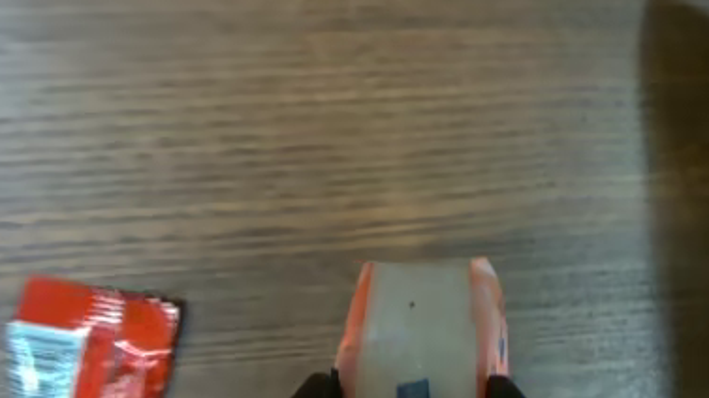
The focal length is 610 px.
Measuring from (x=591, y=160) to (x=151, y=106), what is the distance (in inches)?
4.18

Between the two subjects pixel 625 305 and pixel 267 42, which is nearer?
pixel 267 42

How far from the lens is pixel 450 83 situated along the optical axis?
0.143m

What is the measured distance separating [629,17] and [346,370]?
0.363 ft

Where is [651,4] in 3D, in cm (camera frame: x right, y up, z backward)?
(7.4, 4.8, -14.3)

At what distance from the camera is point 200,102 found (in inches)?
5.49

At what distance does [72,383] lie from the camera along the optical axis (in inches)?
5.73

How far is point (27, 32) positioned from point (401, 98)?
0.267 feet

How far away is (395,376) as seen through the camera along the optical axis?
0.294 feet

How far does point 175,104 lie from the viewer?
0.456 ft

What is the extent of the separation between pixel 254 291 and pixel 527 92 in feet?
0.269

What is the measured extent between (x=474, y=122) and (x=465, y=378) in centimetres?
7.4

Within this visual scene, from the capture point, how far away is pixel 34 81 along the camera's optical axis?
0.446 feet

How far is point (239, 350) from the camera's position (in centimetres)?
15.4

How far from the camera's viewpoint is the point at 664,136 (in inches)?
5.94

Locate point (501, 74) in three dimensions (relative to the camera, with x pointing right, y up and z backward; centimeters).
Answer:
(3.6, 3.0, -14.4)

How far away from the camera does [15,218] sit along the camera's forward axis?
142 mm

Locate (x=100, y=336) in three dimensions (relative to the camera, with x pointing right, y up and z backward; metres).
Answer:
(-0.058, -0.032, -0.146)

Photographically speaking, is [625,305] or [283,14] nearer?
[283,14]

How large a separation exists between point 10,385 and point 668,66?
17.7cm
